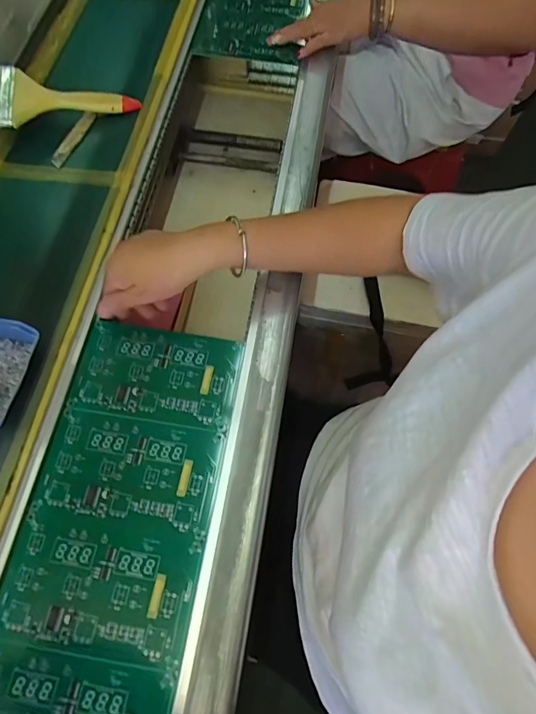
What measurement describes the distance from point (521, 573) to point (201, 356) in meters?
0.341

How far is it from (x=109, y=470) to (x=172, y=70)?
1.933 feet

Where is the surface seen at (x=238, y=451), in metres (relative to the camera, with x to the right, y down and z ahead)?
(-0.028, 0.091, 0.411)

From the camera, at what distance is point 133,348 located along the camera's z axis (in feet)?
1.542

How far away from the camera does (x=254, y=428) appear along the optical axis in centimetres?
42.3

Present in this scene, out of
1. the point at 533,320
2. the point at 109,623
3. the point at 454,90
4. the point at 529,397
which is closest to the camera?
the point at 529,397

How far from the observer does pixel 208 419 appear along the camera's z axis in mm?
437

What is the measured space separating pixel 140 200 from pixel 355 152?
24.05 inches

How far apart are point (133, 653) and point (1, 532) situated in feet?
0.539

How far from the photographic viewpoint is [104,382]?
1.496 ft

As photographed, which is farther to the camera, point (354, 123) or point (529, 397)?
point (354, 123)

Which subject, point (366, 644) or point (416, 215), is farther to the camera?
point (416, 215)

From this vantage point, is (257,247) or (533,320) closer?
(533,320)

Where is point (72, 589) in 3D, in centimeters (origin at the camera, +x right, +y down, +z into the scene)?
(-17.3, 20.6, 38.0)

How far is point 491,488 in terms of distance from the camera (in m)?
0.232

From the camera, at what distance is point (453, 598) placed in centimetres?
22.9

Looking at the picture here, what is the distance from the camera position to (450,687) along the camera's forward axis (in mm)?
218

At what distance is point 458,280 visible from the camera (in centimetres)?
38.1

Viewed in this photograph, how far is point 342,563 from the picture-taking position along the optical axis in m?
0.324

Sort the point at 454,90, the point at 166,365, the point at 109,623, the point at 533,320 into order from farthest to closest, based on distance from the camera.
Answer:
the point at 454,90 > the point at 166,365 > the point at 109,623 > the point at 533,320

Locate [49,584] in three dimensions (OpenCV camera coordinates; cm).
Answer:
(-19.4, 20.3, 38.3)

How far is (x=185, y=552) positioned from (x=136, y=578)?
4.7 cm

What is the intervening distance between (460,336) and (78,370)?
37.7cm
